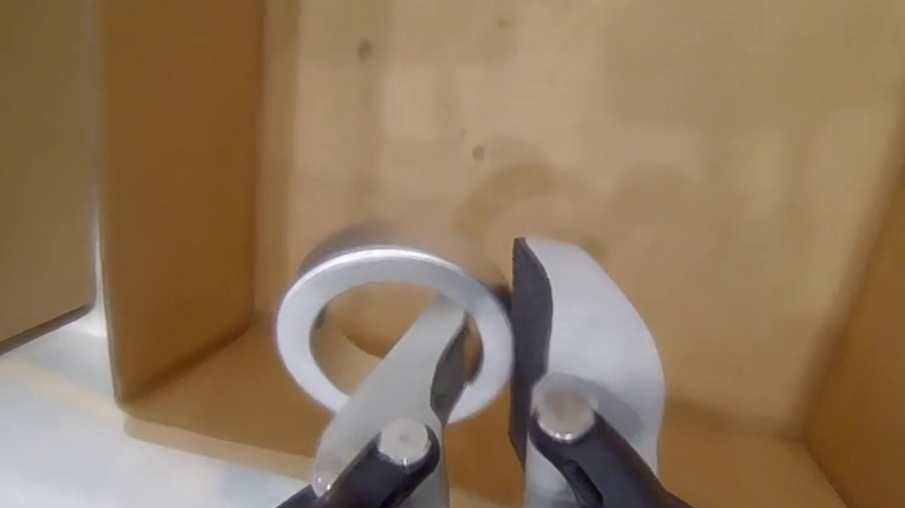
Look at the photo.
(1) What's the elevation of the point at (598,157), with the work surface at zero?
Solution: It's 0 millimeters up.
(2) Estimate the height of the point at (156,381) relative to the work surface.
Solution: It's 51 millimeters up.
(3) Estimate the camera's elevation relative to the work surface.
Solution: The camera is at 184 millimeters.
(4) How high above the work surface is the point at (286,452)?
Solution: Its height is 64 millimeters.
